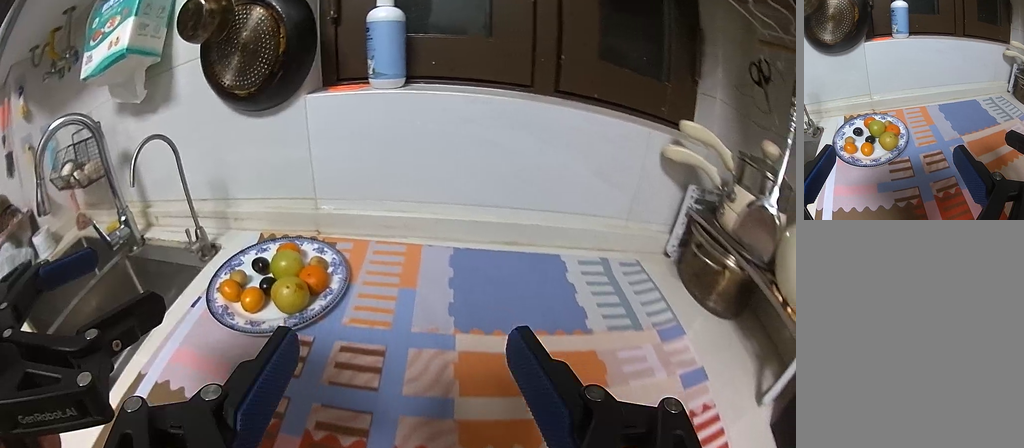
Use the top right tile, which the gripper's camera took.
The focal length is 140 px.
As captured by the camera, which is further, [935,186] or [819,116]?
[819,116]

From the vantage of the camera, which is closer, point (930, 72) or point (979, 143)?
point (979, 143)

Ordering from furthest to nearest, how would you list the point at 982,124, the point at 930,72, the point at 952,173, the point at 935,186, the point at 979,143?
the point at 930,72 > the point at 982,124 > the point at 979,143 > the point at 952,173 > the point at 935,186

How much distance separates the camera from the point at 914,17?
45.2 cm

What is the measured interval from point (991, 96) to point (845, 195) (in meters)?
0.700

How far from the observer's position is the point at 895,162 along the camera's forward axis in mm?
327

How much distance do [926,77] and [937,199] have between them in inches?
16.16

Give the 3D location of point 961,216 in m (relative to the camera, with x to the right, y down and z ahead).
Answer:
(0.102, 0.206, 0.210)

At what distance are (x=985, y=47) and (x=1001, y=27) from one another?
22.6 cm

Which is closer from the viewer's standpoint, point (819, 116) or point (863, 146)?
point (863, 146)

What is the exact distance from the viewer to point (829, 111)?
0.465 m

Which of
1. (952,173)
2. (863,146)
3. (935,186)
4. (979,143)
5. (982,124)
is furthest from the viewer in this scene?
(982,124)

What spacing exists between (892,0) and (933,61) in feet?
0.913

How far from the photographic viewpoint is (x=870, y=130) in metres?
0.373

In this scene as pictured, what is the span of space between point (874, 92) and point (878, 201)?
0.367 m

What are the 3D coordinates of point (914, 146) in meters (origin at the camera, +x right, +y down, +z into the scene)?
(0.004, 0.099, 0.372)

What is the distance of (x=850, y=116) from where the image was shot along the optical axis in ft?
1.529

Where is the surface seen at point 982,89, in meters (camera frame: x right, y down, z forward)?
(0.330, -0.093, 0.616)

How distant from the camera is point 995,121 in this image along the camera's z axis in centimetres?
46.2

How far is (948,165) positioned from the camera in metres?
0.322

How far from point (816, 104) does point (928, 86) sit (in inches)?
17.30

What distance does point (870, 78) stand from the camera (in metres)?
0.465

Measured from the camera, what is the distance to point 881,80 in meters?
0.480
